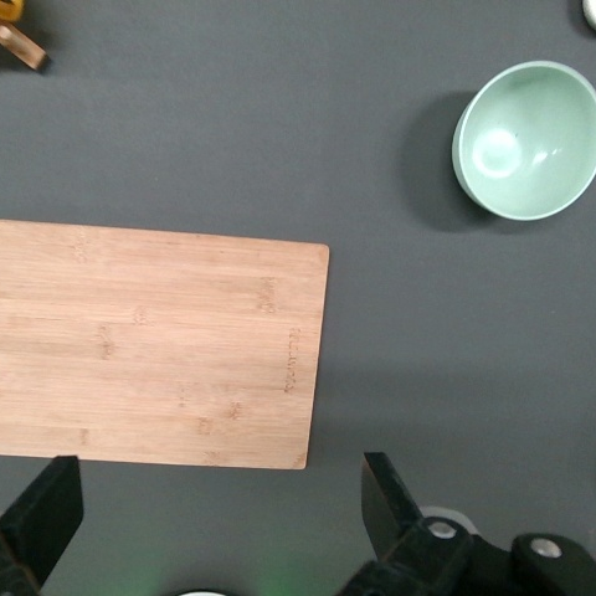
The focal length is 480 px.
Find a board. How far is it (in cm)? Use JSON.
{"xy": [145, 347], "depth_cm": 47.9}
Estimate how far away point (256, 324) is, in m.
0.480
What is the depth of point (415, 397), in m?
0.517
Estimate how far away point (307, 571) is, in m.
0.549
